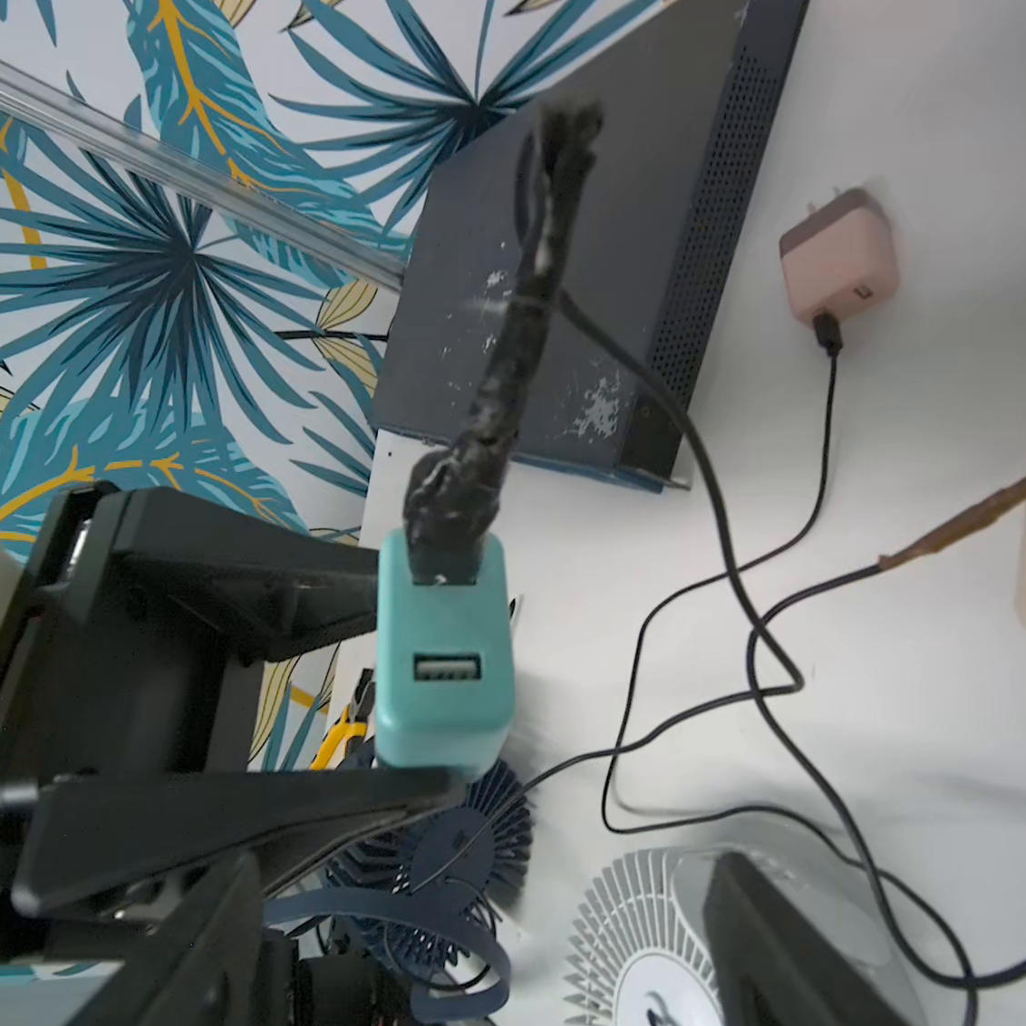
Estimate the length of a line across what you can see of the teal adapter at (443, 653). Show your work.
Actual span ≈ 2.5 cm
Opposite edges: (377, 652), (512, 655)
Apparent span = √((512 - 377)² + (655 - 652)²) = 135 px
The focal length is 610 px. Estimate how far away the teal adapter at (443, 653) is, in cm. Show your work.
Depth = focal length · actual span / apparent span = 610 · 2.5 / 135 = 11.3 cm
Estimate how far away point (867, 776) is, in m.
0.252
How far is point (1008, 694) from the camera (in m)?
0.219
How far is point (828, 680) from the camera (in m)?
0.273
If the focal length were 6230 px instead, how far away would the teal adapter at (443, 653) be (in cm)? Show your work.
Depth = focal length · actual span / apparent span = 6230 · 2.5 / 135 = 115.4 cm
